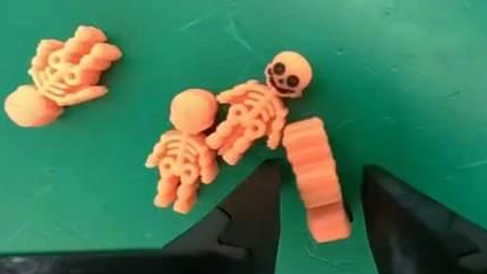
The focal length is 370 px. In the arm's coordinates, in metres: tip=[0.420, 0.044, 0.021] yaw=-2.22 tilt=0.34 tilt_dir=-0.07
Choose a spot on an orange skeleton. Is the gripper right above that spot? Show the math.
Orange skeleton: pixel (257, 114)
Going straight down, the gripper lands at: (330, 179)
Error right in the image ~ -0.017 m
Error up in the image ~ 0.020 m
Image right, in the arm's axes = (cos(yaw), sin(yaw)) = (cos(-2.22), sin(-2.22)) = (-0.605, -0.797)
Image up, in the arm's axes = (-sin(yaw), cos(yaw)) = (0.797, -0.605)
Move = error right * image right + error up * image up = -0.017 * (-0.605, -0.797) + 0.020 * (0.797, -0.605) = (0.026, 0.001) m
New position = tip + move = (0.420, 0.044) + (0.026, 0.001) = (0.446, 0.045) m
Length of the move = sqrt(0.026**2 + 0.001**2) = 0.026 m
Lined up (within 0.02 m)? 0.026 >= 0.02, so no
